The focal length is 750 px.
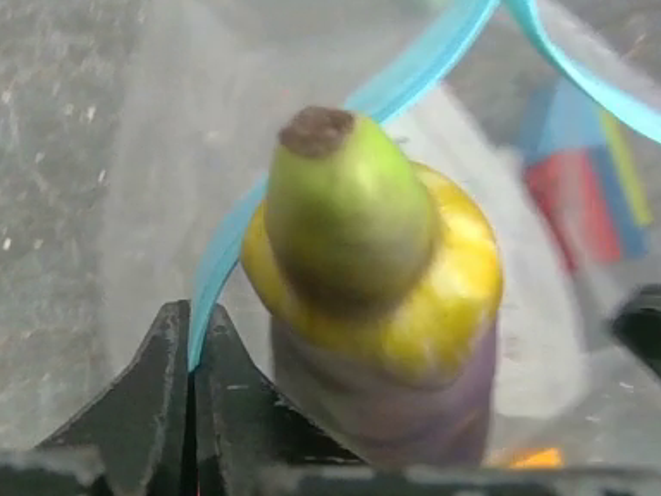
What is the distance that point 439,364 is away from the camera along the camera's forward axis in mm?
129

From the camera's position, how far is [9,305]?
31.0 centimetres

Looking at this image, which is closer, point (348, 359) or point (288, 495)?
point (288, 495)

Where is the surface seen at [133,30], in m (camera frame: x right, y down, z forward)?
(-0.101, -0.112, 0.368)

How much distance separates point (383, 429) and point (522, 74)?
36.7cm

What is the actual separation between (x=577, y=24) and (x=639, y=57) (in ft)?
0.163

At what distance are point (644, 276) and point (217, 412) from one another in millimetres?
418

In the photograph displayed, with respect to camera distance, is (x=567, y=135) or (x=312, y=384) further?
(x=567, y=135)

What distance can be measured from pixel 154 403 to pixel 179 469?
0.82 inches

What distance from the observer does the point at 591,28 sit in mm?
511

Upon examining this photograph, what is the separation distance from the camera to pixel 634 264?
0.458 meters

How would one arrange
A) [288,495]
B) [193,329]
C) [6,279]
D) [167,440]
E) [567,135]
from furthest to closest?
[567,135] → [6,279] → [193,329] → [167,440] → [288,495]

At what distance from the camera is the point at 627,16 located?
529mm

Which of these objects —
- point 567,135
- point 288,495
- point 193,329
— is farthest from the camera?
point 567,135

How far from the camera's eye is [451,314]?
0.415ft

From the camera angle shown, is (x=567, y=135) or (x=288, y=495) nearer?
(x=288, y=495)

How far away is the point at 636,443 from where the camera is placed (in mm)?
423

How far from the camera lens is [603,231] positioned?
44.9 cm

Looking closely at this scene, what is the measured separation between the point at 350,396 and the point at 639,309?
86 mm

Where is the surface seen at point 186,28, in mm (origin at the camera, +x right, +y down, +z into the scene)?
(-75, -113, 374)

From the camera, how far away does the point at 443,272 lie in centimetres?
12.6

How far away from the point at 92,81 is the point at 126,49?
0.026 m

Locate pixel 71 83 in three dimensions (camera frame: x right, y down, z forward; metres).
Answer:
(-0.127, -0.081, 0.348)
